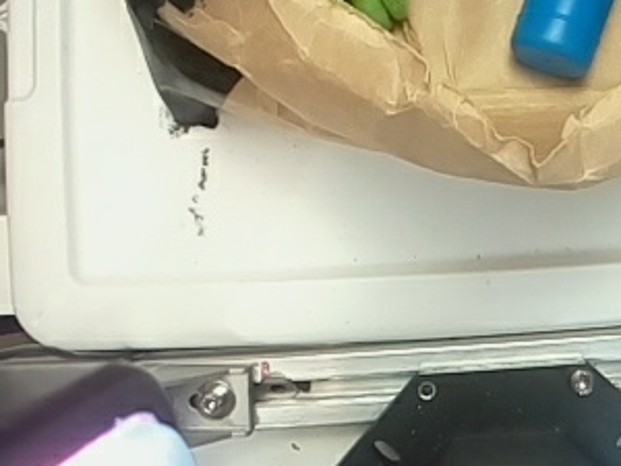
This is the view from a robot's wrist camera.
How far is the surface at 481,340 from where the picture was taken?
27 centimeters
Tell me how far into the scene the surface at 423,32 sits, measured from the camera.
27 centimeters
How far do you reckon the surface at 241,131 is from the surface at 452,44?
9 centimeters
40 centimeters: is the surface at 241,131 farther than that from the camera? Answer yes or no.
no
